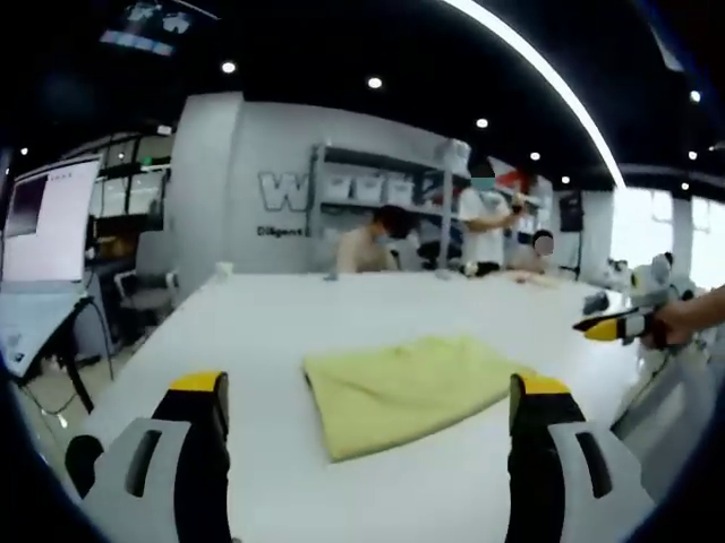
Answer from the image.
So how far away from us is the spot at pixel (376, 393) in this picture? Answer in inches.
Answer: 12.3 inches
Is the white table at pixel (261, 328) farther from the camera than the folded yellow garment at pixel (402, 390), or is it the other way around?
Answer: the white table
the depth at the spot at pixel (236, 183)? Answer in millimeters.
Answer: 2320 millimeters
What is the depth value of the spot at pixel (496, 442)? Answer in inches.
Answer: 8.0 inches
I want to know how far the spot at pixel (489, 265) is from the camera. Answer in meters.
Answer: 1.585 meters
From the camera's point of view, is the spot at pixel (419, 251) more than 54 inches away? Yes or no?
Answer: yes
